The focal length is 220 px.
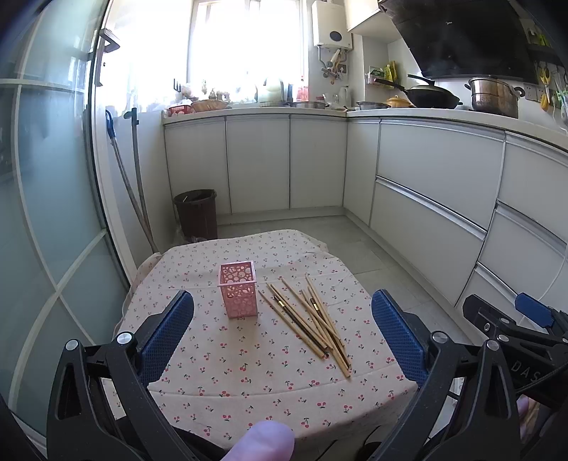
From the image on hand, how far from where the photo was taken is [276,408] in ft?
0.867

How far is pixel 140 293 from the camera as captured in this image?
1.625 ft

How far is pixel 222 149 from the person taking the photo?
127.0cm

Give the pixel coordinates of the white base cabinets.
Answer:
(257,163)

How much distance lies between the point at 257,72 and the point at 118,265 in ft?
6.289

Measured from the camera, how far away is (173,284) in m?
0.542

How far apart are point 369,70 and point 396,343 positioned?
1.971 meters

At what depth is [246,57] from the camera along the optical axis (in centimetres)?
152.3

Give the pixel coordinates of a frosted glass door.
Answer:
(53, 213)

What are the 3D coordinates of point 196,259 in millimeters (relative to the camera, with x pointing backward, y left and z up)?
(-651, 277, -90)

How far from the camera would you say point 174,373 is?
30.4 centimetres

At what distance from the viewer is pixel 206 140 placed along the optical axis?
1.223m

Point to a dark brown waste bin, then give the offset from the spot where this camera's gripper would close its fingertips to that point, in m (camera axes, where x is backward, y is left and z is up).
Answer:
(196,213), offset (-0.998, 0.480, 0.134)

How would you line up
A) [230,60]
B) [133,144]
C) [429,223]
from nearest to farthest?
1. [133,144]
2. [429,223]
3. [230,60]

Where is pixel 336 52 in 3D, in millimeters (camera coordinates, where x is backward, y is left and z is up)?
(-1456, -474, 1634)

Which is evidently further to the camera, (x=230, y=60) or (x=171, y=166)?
(x=230, y=60)

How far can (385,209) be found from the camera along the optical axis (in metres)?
1.086

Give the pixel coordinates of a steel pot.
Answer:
(493, 98)

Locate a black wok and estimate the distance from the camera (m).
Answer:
(431, 96), 0.785 m

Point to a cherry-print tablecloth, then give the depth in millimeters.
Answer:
[249,372], 327 millimeters

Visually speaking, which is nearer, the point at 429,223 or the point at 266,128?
the point at 429,223

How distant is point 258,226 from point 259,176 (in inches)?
13.39

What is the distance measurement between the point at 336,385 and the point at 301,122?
4.547 ft
